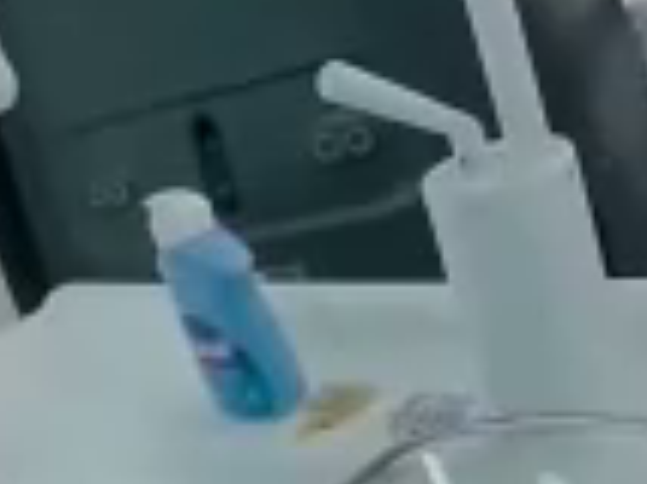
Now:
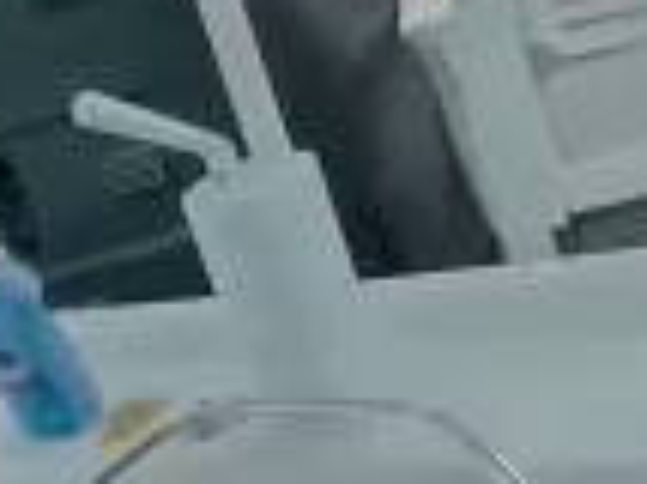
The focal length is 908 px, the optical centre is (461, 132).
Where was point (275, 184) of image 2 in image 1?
[529, 172]
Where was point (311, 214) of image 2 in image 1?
[565, 207]
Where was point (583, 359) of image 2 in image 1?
out of view
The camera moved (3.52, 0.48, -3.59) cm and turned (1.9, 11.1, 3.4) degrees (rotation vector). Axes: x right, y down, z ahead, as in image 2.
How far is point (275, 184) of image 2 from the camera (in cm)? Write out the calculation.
In image 1: (529, 172)
Lens distortion: small
Without the rotation = (529, 172) rotated by (-1.9, -11.1, -3.4) degrees = (356, 204)
Parallax in x = 356 - 275 = 81 px
Pixels from centre = 356 - 461 = -105 px
Depth = (focal length × move right - pixels from centre × move ahead) / parallax = (908 × 3.52 - (-105) × (-3.59)) / 81 = (3196.16 - 376.95) / 81 = 2819.21 / 81 = 34.8 cm
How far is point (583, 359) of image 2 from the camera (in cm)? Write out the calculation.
In image 1: out of view, so can't triangulate
Estimated depth ≈ 36.2 cm
